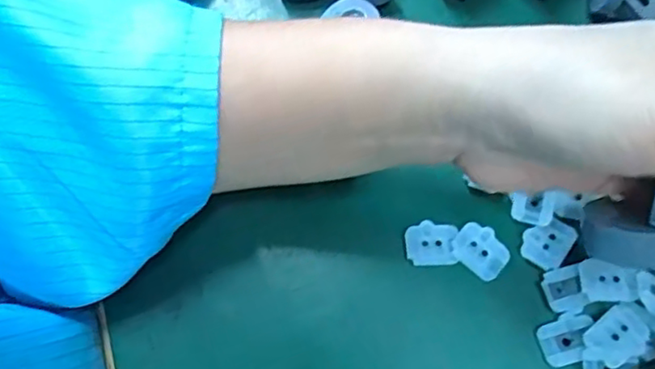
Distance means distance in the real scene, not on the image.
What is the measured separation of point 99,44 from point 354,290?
5.36 inches

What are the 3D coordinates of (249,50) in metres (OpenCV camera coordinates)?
(-0.025, -0.043, 0.201)

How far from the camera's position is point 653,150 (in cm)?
15.9

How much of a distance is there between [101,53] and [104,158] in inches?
1.34

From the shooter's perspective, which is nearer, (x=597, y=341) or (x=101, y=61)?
(x=101, y=61)

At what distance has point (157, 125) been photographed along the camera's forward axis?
201 millimetres

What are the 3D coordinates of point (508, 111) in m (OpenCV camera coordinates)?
(0.050, -0.020, 0.173)

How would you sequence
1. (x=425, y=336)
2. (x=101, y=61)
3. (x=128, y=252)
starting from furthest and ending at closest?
(x=425, y=336), (x=128, y=252), (x=101, y=61)

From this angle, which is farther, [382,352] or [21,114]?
[382,352]

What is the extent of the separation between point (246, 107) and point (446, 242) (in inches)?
3.95

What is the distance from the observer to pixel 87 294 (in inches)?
9.13

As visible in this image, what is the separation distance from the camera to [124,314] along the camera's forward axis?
0.250m

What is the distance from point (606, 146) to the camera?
16.2 cm

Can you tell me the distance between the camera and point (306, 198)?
10.38 inches

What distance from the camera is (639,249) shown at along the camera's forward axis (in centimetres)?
21.0

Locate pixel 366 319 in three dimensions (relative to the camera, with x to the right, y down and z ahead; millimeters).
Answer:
(16, 56, 261)

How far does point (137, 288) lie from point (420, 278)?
0.378 ft

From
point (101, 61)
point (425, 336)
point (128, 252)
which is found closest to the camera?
point (101, 61)

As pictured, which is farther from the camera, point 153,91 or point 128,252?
point 128,252

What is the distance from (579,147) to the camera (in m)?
0.166

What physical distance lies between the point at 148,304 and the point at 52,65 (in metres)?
0.103

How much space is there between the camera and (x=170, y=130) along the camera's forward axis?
0.664 feet

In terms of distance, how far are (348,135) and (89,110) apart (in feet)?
0.271
